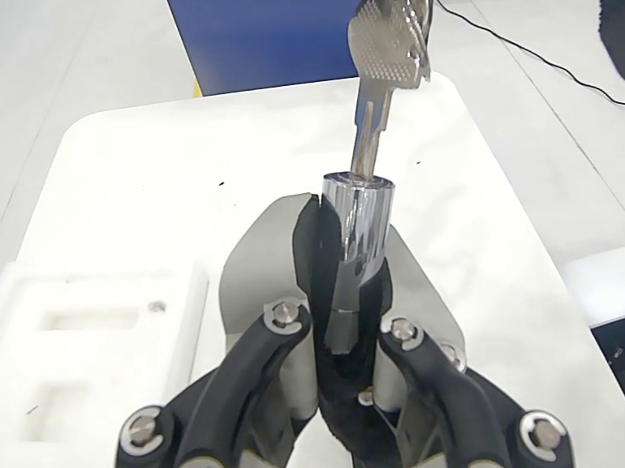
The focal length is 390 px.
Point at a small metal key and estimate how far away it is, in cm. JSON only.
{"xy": [387, 29], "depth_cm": 9.5}
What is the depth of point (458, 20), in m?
1.892
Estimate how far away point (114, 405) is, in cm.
31.0
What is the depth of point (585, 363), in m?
0.351
